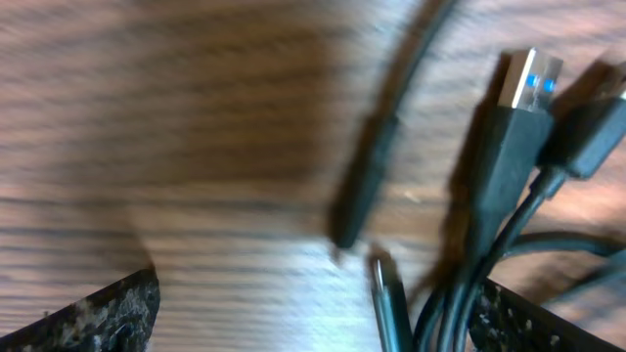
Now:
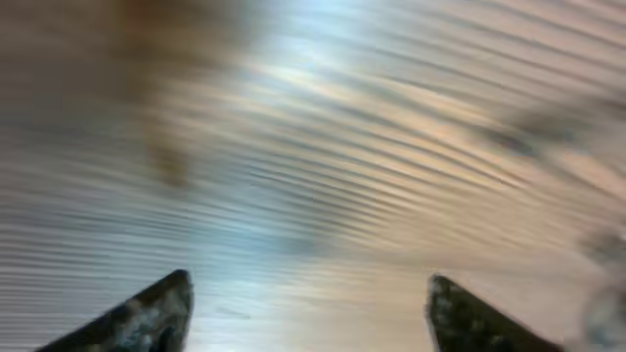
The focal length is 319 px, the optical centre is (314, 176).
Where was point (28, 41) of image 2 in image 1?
out of view
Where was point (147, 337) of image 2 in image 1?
on the gripper
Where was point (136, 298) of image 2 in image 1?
on the gripper
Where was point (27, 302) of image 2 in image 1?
out of view
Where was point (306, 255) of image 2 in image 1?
out of view
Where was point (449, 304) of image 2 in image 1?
on the gripper
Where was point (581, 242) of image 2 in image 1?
out of view
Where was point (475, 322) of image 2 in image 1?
on the gripper
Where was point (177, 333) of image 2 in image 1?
on the gripper
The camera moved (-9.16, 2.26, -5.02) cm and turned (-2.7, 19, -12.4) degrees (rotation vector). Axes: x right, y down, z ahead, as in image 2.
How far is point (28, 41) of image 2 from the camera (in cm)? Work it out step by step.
Same point in image 1: out of view, so can't triangulate
Depth ≈ 8.5 cm
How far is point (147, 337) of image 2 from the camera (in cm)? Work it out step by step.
Same point in image 1: it moves with the camera, so can't triangulate
Depth ≈ 7.2 cm
